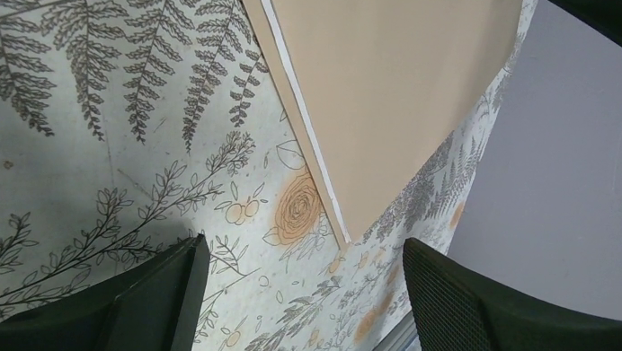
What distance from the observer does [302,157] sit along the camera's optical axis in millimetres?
187

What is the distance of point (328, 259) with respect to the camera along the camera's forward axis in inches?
9.89

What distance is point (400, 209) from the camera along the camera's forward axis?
1.067ft

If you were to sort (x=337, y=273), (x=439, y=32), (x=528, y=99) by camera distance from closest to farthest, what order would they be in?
(x=439, y=32) → (x=337, y=273) → (x=528, y=99)

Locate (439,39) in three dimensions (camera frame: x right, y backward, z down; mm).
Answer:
(84, -255, -89)

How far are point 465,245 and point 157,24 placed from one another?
603 mm

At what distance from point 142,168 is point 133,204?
0.040 feet

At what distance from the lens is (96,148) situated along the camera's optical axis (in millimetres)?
107

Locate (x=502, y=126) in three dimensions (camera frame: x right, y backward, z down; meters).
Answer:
(0.266, -0.540, -0.068)

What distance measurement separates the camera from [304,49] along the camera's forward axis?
159 millimetres

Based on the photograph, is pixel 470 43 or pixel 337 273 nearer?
pixel 337 273

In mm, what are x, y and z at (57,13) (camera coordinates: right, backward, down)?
(-59, -89, -37)

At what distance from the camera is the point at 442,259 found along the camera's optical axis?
4.37 inches

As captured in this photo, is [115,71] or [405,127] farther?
[405,127]

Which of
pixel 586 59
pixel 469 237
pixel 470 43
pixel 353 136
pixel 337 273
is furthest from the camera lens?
pixel 469 237

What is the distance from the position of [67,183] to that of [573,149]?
0.563 meters

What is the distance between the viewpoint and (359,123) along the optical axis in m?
0.217

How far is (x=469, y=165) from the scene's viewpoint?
0.463 m

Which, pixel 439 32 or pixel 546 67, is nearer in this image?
pixel 439 32

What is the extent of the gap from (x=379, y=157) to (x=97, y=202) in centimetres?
17.7

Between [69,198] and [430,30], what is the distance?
216 millimetres

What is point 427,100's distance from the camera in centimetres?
27.9

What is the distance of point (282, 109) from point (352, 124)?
0.060 metres
